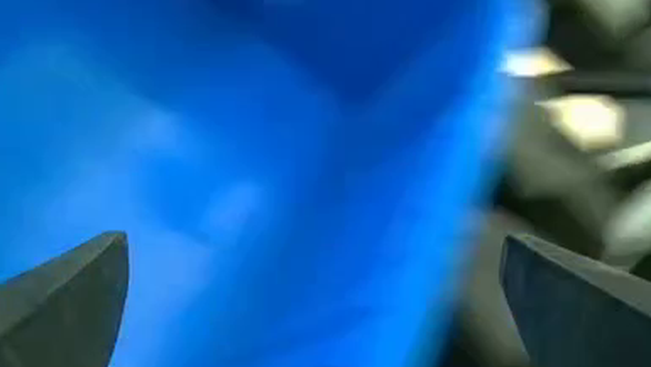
The point at (103,310) and the point at (7,328): which is further from the camera?
A) the point at (7,328)
B) the point at (103,310)
B)
What distance is the point at (93,318) from the camera at?
A) 25.9 cm
B) 14.9 cm
C) 8.6 cm
C)
How far away does the point at (536,252) sit from the point where this was shot?
A) 5.9 cm
B) 9.9 cm
C) 3.5 cm
D) 2.1 cm
B)
Can you tell if the point at (594,288) is more than 20 cm away from the camera?
A) No
B) Yes
A)
Need depth of the point at (628,362) from the camera.
A) 1.0 cm
B) 1.9 cm
C) 4.0 cm
D) 8.0 cm
D)
